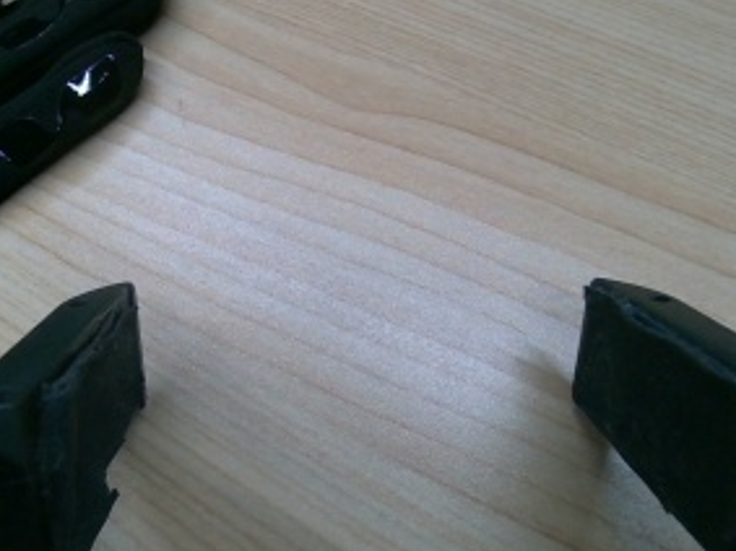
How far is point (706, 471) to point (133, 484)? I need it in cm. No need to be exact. 8 centimetres.
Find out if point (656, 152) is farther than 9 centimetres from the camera Yes.
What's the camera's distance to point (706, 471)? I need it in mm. 70 millimetres.
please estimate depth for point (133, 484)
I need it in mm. 92 millimetres.
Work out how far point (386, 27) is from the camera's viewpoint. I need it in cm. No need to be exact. 15 centimetres.
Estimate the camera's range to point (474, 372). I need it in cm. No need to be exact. 11 centimetres.
